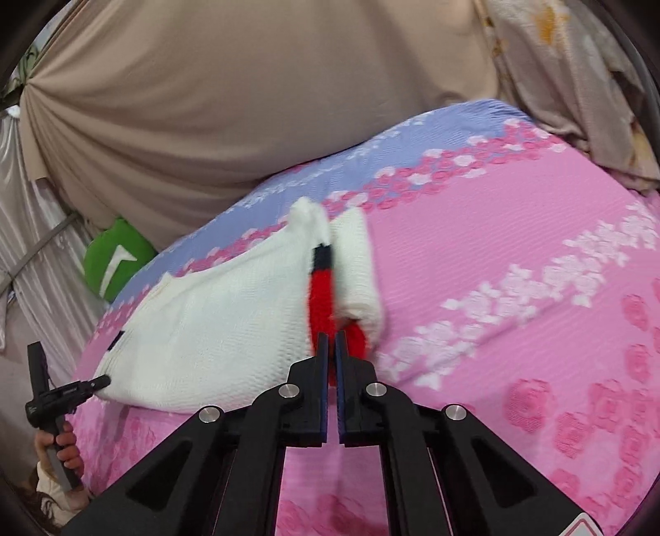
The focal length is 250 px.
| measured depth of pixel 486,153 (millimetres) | 335 |
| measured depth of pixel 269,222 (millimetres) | 485 |
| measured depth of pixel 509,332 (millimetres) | 156 |
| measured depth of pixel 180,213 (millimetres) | 733 |
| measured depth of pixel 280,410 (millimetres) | 69 |
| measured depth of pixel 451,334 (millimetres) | 180 |
